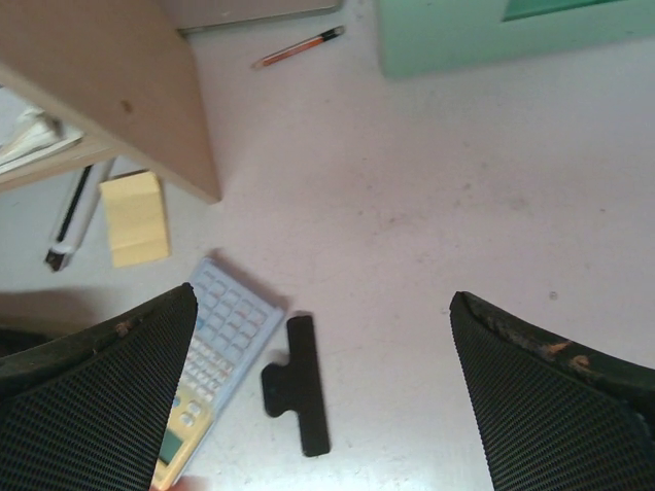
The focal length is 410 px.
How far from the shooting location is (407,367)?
0.978ft

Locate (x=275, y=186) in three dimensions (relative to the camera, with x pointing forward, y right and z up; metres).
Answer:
(0.340, -0.043, 0.049)

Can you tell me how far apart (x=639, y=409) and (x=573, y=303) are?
10.35 inches

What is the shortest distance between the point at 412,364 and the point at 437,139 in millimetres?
176

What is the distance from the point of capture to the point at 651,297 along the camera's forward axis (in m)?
0.280

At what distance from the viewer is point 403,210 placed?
319 millimetres

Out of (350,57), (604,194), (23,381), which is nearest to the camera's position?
(23,381)

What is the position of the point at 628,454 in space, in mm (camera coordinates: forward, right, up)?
(60, 45, -31)

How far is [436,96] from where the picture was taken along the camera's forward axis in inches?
13.00

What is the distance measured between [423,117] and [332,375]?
0.706 ft

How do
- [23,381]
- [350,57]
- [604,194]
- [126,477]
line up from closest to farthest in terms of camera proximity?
[23,381] → [126,477] → [604,194] → [350,57]

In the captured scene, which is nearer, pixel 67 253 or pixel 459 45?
pixel 459 45

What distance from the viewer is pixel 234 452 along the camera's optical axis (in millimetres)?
308

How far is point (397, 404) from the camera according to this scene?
0.295 metres

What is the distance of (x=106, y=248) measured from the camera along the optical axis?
1.166 ft

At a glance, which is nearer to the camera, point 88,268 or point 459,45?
point 459,45

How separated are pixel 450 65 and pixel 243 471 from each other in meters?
0.355

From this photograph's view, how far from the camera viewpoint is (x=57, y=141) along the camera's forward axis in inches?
8.64

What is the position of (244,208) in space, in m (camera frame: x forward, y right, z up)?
(0.341, -0.069, 0.031)

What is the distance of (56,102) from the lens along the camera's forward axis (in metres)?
0.182

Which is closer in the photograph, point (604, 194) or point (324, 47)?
point (604, 194)

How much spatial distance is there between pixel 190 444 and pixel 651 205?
378 millimetres

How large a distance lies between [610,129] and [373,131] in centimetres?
17.7
